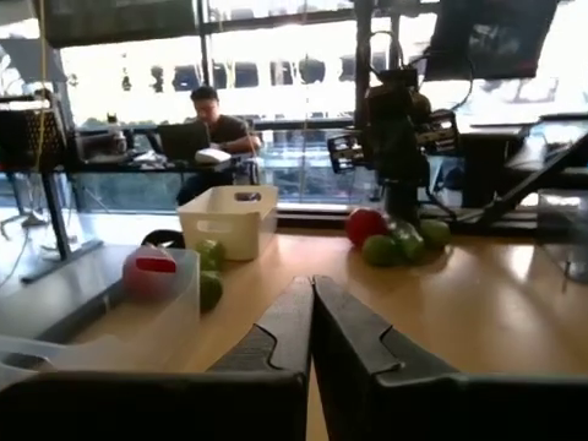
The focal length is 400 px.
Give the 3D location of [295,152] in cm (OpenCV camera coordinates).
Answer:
(1.1, -59.1, 346.9)

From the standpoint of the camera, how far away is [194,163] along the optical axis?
86.43 inches

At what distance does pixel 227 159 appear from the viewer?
221.0cm

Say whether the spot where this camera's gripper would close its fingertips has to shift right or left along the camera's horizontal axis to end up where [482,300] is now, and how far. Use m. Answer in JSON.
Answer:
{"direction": "right", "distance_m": 0.228}

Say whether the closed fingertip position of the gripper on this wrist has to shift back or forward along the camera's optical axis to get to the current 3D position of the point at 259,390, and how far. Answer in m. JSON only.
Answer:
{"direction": "back", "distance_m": 0.076}

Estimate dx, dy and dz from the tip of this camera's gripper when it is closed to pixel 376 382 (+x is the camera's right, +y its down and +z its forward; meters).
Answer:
(0.006, 0.002, -0.054)

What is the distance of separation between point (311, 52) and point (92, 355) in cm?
330.8

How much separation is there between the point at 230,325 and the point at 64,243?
3027 millimetres

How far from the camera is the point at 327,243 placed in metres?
0.70

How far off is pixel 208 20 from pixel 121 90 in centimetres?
104.1

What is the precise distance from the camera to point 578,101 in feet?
9.88

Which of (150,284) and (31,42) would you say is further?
(31,42)

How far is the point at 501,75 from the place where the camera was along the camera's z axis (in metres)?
1.18

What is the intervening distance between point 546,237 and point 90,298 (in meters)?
0.67

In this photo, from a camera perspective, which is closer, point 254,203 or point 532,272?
point 532,272

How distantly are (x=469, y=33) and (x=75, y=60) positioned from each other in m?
3.67

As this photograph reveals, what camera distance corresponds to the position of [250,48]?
330.6cm

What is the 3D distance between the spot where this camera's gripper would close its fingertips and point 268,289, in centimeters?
44.2

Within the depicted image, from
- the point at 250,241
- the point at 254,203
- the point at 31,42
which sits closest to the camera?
the point at 250,241

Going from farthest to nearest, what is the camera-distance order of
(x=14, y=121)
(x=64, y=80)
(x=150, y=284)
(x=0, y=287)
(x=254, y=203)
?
(x=64, y=80), (x=0, y=287), (x=14, y=121), (x=254, y=203), (x=150, y=284)

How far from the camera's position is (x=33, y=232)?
140.40 inches

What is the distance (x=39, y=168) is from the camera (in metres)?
2.24

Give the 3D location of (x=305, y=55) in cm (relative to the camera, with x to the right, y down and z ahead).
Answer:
(9.1, -134.7, 325.6)

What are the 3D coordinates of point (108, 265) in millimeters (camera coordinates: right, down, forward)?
(-233, 56, 485)

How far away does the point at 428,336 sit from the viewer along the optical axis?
431mm

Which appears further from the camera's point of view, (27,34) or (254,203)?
(27,34)

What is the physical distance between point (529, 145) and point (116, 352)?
3.991 feet
